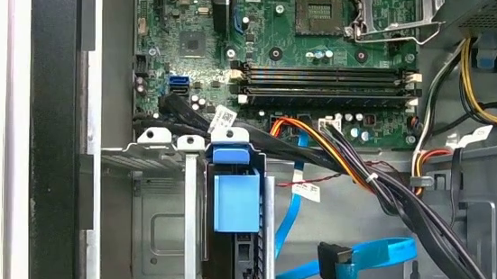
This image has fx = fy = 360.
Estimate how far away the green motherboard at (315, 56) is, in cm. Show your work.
Physical size ≈ 24.0 cm
Edges: (136, 54), (416, 58)
Size in the image = √((416 − 136)² + (58 − 54)²) = 280 px
Depth = focal length × physical size / size in the image = 360 × 24.0 / 280 = 30.9 cm
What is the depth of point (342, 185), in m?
0.326
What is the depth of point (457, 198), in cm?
25.7
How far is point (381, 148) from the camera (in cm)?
31.5
